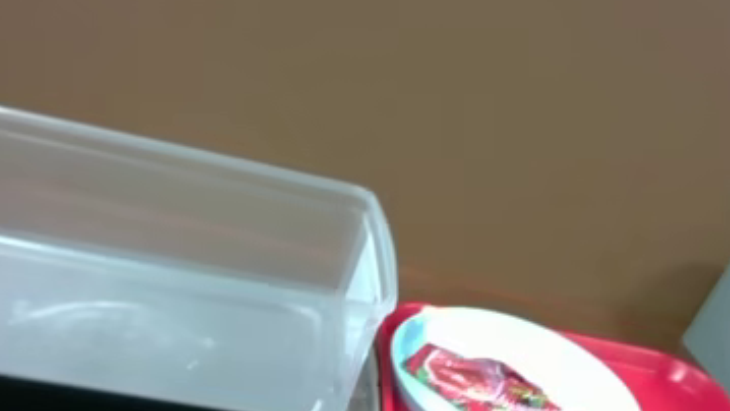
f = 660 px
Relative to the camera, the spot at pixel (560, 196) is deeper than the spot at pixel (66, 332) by twenty-nine centimetres.
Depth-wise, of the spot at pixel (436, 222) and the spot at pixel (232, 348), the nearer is the spot at pixel (232, 348).
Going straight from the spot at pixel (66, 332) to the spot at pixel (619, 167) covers forty-nine centimetres.
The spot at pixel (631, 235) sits sixty-four centimetres from the camera.
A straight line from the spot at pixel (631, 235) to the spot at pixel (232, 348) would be forty-five centimetres long.
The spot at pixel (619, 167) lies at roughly sixty-one centimetres from the camera.
